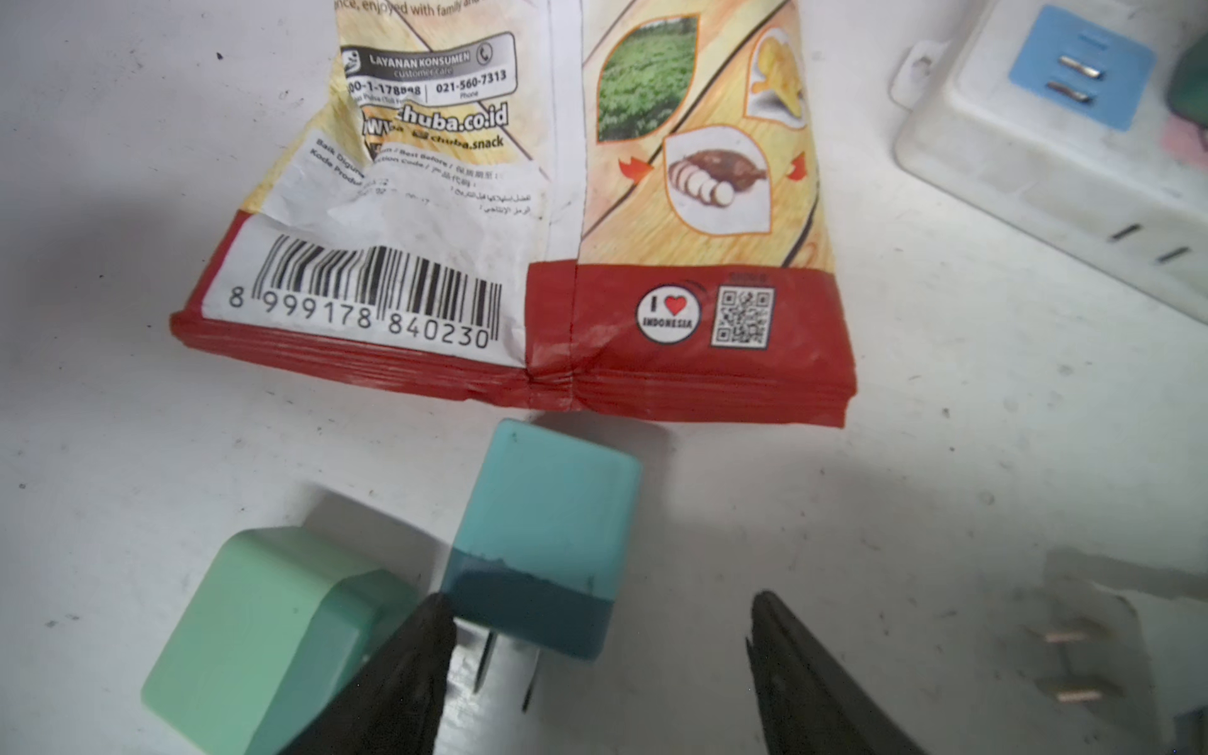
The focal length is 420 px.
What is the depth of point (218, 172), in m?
0.164
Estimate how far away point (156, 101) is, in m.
0.174
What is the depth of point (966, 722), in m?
0.110
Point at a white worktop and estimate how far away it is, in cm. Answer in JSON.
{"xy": [916, 458], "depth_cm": 12.7}
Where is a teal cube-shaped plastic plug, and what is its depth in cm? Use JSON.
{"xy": [543, 523], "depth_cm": 10.2}
